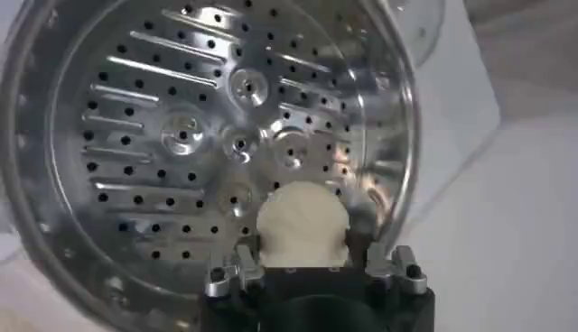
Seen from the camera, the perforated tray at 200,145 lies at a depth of twenty-six centimetres.
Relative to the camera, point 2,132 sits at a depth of fifteen centimetres.
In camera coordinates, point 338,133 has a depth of thirty-two centimetres.
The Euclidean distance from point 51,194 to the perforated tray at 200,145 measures eleven centimetres.
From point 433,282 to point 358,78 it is thirty-four centimetres.
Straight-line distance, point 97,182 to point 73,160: two centimetres.
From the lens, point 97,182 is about twenty-three centimetres away.
